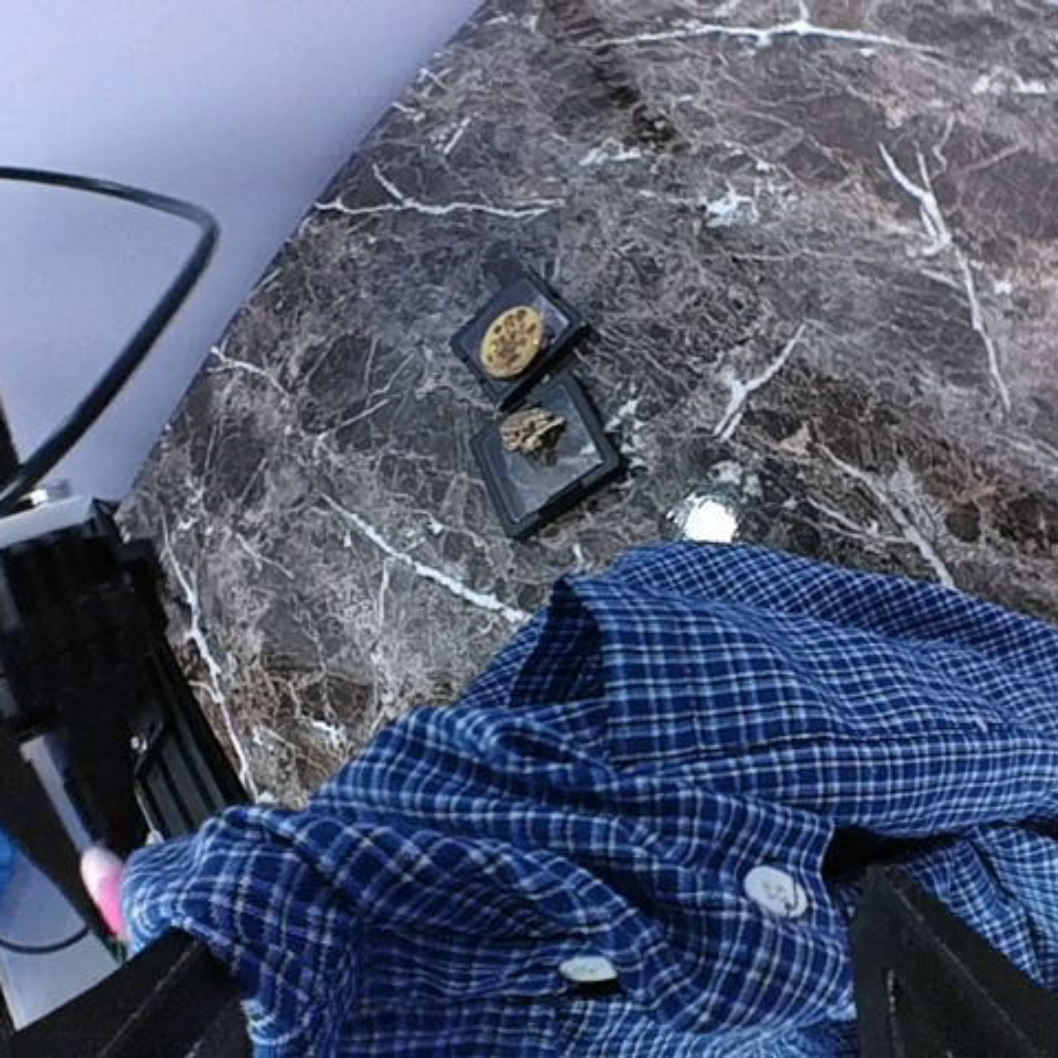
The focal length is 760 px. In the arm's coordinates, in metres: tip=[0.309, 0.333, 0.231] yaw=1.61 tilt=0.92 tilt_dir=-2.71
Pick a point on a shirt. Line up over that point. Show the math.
Shirt: at (589, 858)
Spot straight below the gripper: (681, 885)
Error right in the image ≈ -0.015 m
Error up in the image ≈ 0.006 m
Image right, in the arm's axes = (cos(yaw), sin(yaw)) = (cos(1.61), sin(1.61)) = (-0.039, 0.999)
Image up, in the arm's axes = (-sin(yaw), cos(yaw)) = (-0.999, -0.039)
Move = error right * image right + error up * image up = -0.015 * (-0.039, 0.999) + 0.006 * (-0.999, -0.039) = (-0.005, -0.015) m
Goal = tip + move = (0.309, 0.333) + (-0.005, -0.015) = (0.304, 0.318) m
Distance to move = sqrt((-0.005)^2 + (-0.015)^2) = 0.016 m
Lined up already (within 0.02 m)? 0.016 < 0.02, so yes
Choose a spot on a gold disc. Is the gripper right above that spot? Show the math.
Gold disc: at (512, 342)
Spot straight below the gripper: (681, 885)
Error right in the image ≈ -0.141 m
Error up in the image ≈ 0.265 m
Image right, in the arm's axes = (cos(yaw), sin(yaw)) = (cos(1.61), sin(1.61)) = (-0.039, 0.999)
Image up, in the arm's axes = (-sin(yaw), cos(yaw)) = (-0.999, -0.039)
Move = error right * image right + error up * image up = -0.141 * (-0.039, 0.999) + 0.265 * (-0.999, -0.039) = (-0.259, -0.151) m
Goal = tip + move = (0.309, 0.333) + (-0.259, -0.151) = (0.050, 0.182) m
Distance to move = sqrt((-0.259)^2 + (-0.151)^2) = 0.300 m
Lined up (within 0.02 m)? 0.300 >= 0.02, so no
